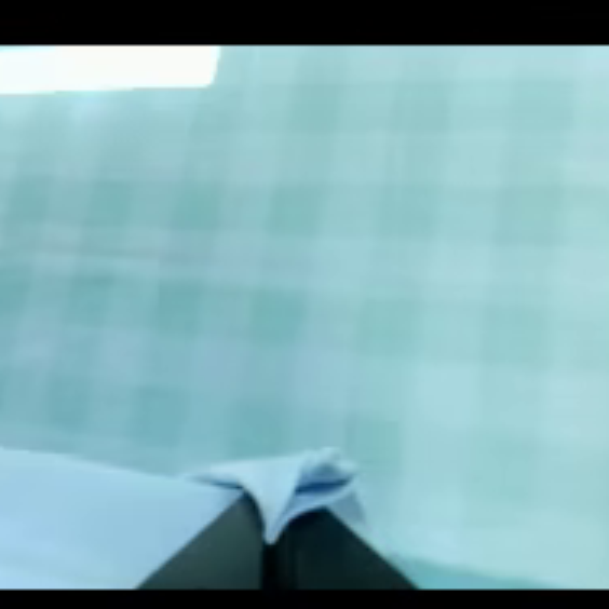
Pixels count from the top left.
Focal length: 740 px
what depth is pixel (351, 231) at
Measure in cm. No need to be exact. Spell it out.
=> Fifty-three centimetres
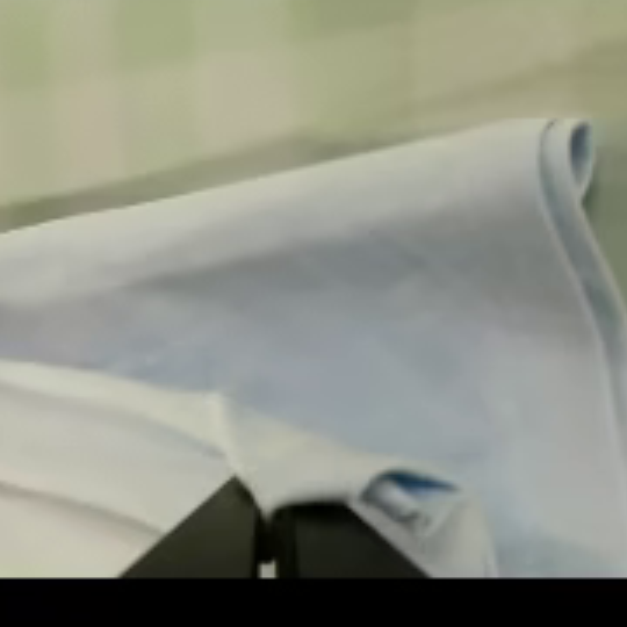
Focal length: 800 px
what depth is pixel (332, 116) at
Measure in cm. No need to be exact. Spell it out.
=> Twenty-two centimetres
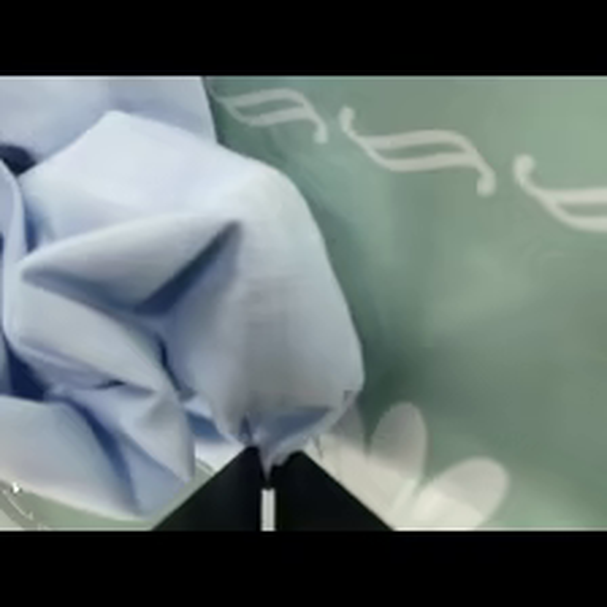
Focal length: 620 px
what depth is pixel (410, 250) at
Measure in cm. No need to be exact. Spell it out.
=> Thirteen centimetres
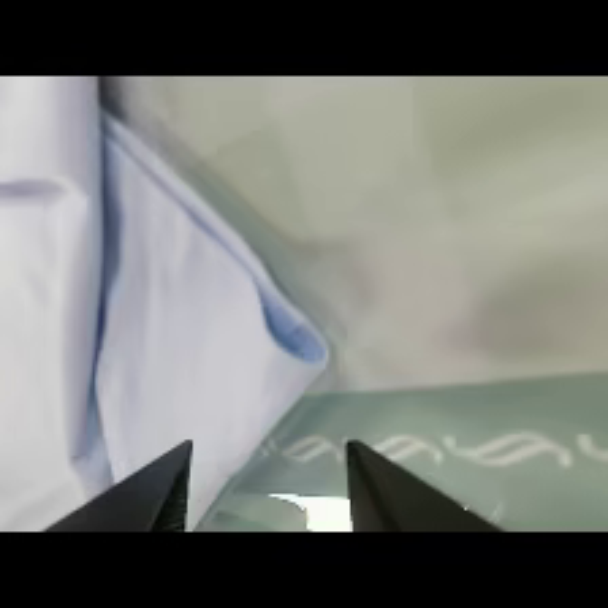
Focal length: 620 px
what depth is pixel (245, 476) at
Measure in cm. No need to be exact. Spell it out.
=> Twenty-six centimetres
